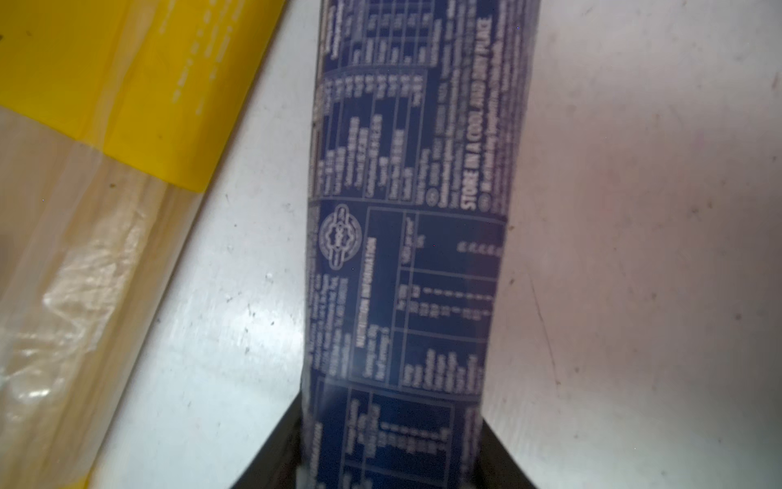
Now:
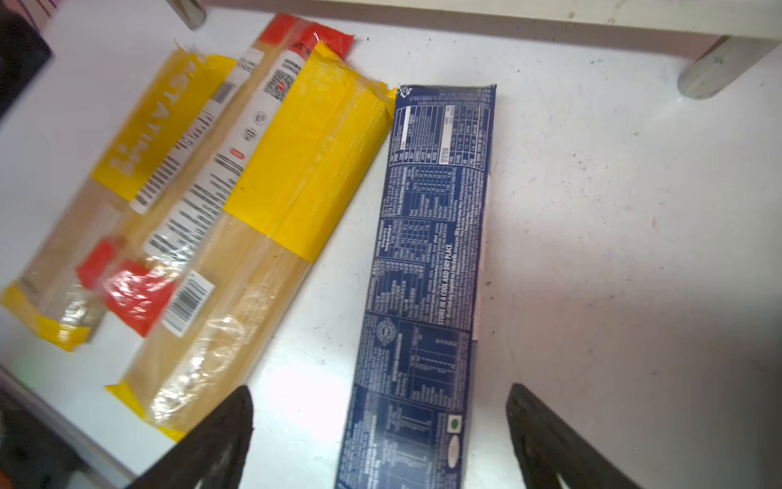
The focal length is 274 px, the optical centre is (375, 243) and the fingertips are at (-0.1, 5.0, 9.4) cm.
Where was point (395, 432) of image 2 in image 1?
[367, 460]
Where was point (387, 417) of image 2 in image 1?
[347, 427]
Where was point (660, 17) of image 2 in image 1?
out of view
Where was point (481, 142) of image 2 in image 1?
out of view
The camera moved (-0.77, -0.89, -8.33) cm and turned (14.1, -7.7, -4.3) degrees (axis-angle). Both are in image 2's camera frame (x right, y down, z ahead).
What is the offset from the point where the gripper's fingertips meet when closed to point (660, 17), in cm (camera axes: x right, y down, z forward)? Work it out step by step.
In image 1: out of view, so can't triangulate
Depth ≈ 14.7 cm
Right of the camera ≈ 15.4 cm
Down from the camera ≈ -11.3 cm
Offset = (right, down, depth) - fingertips = (15.4, -11.3, 14.7) - (-0.1, 5.0, 9.4) = (15.5, -16.3, 5.3) cm
Would closing now pinch that exact spot? no
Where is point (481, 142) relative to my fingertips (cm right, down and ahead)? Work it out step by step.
In image 1: out of view, so can't triangulate
Depth ≈ 17.6 cm
Right of the camera ≈ 6.8 cm
Down from the camera ≈ -6.1 cm
Offset = (right, down, depth) - fingertips = (6.8, -6.1, 17.6) - (-0.1, 5.0, 9.4) = (6.9, -11.1, 8.2) cm
Would closing now pinch that exact spot? no
